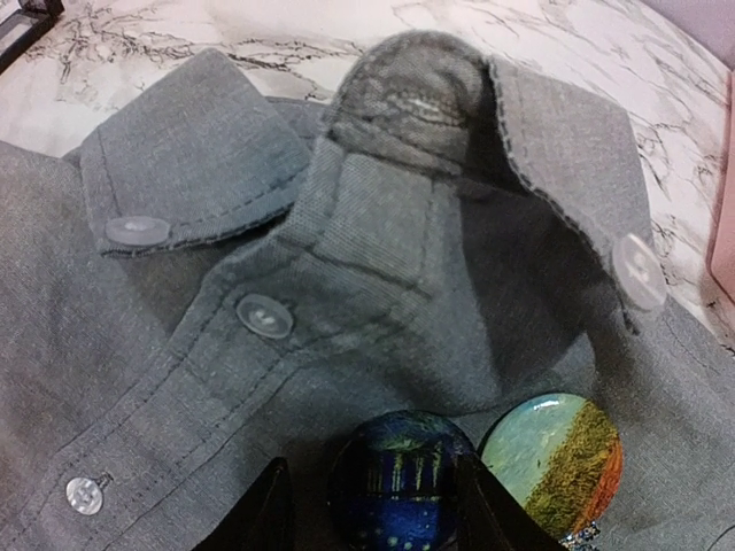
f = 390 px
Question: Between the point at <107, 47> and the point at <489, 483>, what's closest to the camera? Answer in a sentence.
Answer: Of the point at <107, 47> and the point at <489, 483>, nearest the camera position is the point at <489, 483>.

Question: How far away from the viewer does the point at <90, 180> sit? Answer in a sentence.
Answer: In this image, the depth of the point at <90, 180> is roughly 75 mm.

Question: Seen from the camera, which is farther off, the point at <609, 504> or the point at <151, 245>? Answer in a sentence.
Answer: From the camera's viewpoint, the farther of the point at <609, 504> and the point at <151, 245> is the point at <609, 504>.

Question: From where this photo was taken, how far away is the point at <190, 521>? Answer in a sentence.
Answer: The estimated depth of the point at <190, 521> from the camera is 83 mm.

